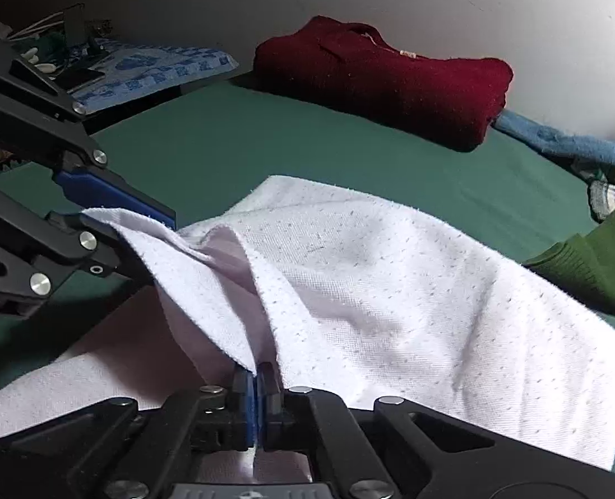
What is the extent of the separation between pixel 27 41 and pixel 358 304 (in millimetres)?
997

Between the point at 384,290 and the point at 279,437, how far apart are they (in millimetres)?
118

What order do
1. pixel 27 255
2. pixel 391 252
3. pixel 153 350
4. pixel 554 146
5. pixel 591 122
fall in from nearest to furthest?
pixel 27 255, pixel 153 350, pixel 391 252, pixel 554 146, pixel 591 122

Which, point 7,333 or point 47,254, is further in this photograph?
point 7,333

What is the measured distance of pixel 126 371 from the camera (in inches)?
6.78

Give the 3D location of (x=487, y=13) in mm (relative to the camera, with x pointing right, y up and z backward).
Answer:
(252, 316, -461)

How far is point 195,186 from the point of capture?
31.4 cm

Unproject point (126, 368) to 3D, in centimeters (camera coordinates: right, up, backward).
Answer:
(-8.2, -5.4, -17.3)

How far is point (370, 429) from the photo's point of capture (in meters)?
0.09

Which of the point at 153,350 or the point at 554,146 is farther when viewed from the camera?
the point at 554,146

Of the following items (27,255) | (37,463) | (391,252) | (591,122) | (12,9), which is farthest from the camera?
(12,9)

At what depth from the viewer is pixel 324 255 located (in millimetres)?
214

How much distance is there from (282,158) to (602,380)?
29.2cm

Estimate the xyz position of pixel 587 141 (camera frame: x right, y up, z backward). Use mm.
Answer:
(311, 120, -372)

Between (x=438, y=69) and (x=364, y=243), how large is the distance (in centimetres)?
30.0

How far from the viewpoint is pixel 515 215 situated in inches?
12.39

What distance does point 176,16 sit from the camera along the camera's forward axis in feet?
2.47

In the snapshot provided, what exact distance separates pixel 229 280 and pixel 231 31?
27.90 inches

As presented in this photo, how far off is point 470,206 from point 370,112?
16.7 cm

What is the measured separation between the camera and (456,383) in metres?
0.17

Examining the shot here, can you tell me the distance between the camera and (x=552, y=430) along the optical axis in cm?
14.6

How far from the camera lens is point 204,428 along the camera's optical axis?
0.09 m

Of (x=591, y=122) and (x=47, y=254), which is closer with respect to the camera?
(x=47, y=254)
